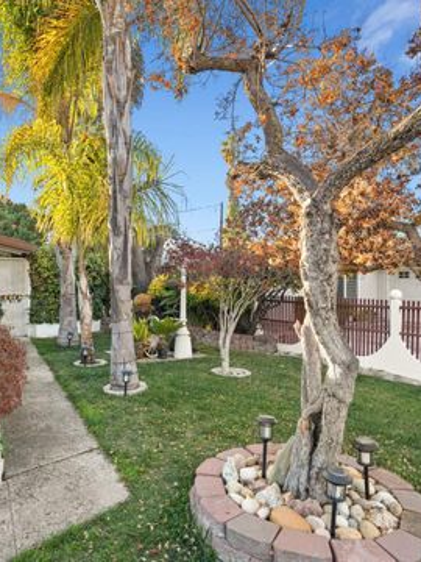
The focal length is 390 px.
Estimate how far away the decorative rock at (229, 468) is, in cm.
331.6
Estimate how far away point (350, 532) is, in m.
2.563
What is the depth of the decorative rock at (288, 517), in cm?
268.2
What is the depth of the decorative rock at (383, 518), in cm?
272.9
